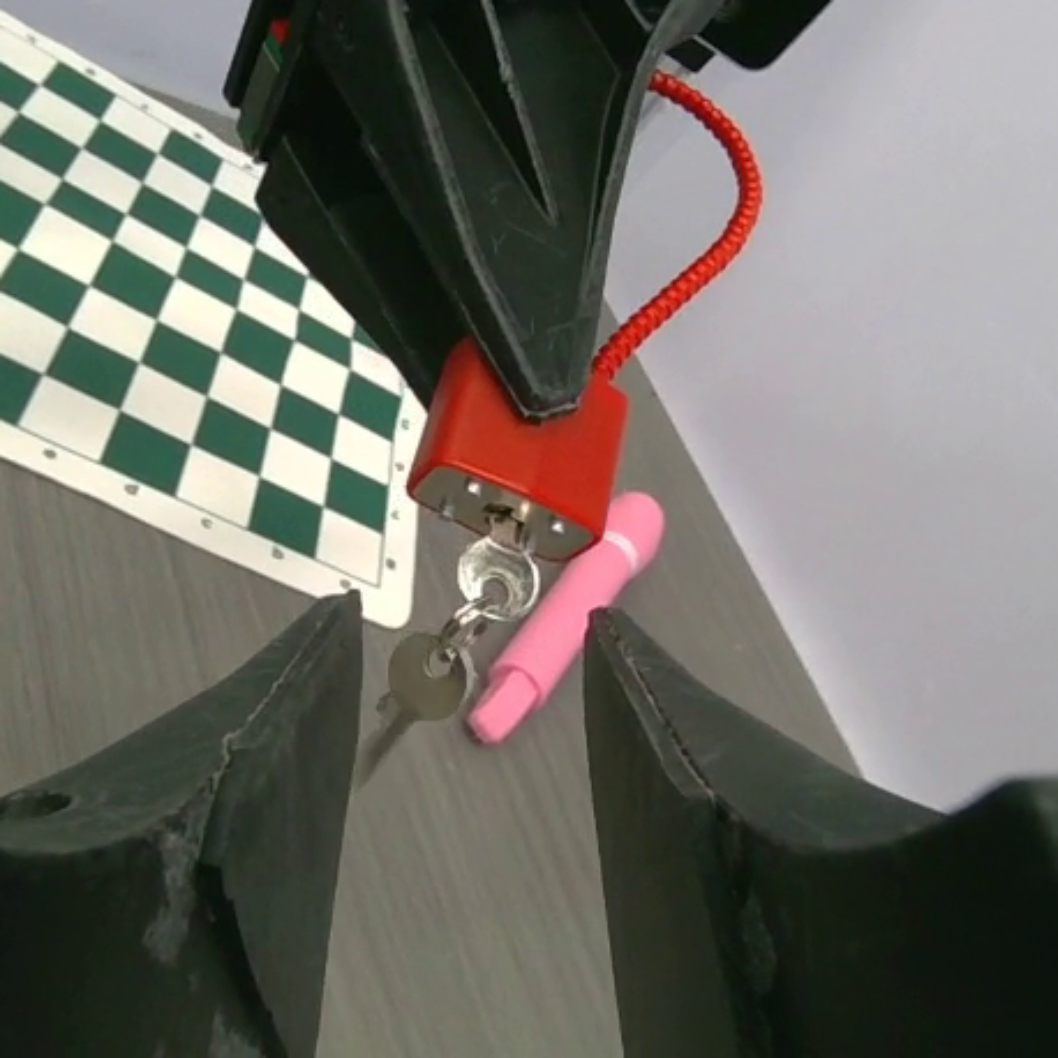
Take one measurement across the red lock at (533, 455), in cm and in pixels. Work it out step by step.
True size ≈ 3.4 cm
Edges: (426, 428), (612, 475)
Size in the image = √((612 − 426)² + (475 − 428)²) = 192 px
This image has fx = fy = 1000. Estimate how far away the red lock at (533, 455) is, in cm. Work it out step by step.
Depth = focal length × true size / size in the image = 1000 × 3.4 / 192 = 17.7 cm
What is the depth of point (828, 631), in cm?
74.3
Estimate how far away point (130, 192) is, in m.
0.57
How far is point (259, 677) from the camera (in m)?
0.11
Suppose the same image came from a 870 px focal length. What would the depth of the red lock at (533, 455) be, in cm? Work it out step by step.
Depth = focal length × true size / size in the image = 870 × 3.4 / 192 = 15.4 cm
